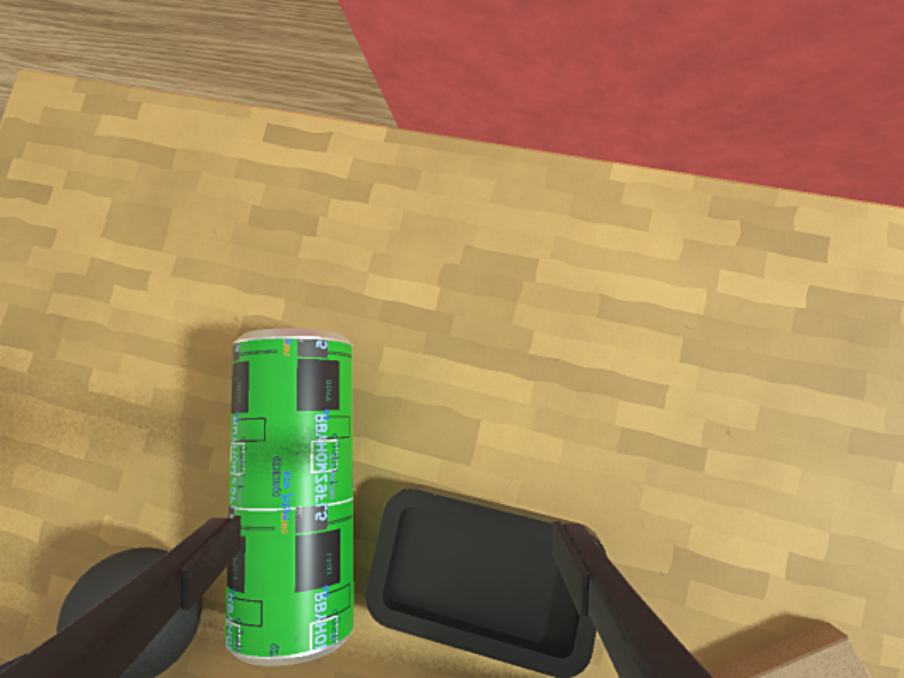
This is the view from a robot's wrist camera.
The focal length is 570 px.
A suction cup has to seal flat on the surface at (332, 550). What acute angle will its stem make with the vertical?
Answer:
approximately 62 degrees
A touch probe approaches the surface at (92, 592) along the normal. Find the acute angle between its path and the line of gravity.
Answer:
approximately 36 degrees
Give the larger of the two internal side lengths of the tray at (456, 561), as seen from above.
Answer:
approximately 8.4 cm
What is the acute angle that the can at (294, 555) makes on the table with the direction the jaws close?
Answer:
approximately 87 degrees
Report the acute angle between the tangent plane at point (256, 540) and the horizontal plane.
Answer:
approximately 8 degrees
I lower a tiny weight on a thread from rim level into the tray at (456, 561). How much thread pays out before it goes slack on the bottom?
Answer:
approximately 1.1 cm
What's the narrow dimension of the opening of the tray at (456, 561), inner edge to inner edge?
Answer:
approximately 4.5 cm
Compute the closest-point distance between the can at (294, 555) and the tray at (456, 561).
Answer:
approximately 0.5 cm
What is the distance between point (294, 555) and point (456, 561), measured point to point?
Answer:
approximately 7.4 cm
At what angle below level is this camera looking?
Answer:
approximately 78 degrees
